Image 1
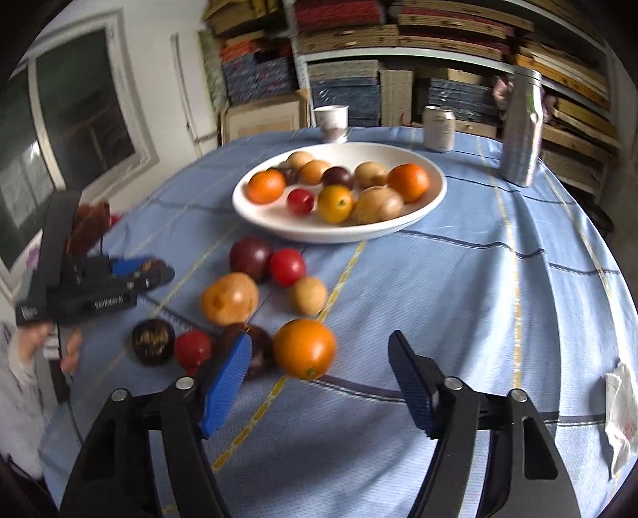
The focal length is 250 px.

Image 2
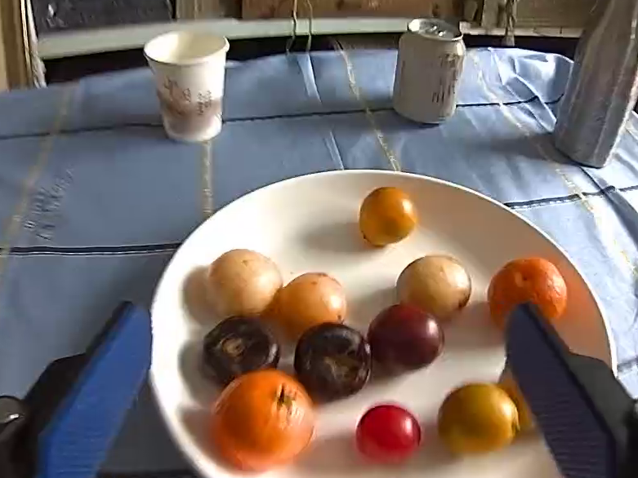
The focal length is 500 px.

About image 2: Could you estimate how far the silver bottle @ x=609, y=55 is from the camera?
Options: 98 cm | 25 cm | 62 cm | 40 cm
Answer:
40 cm
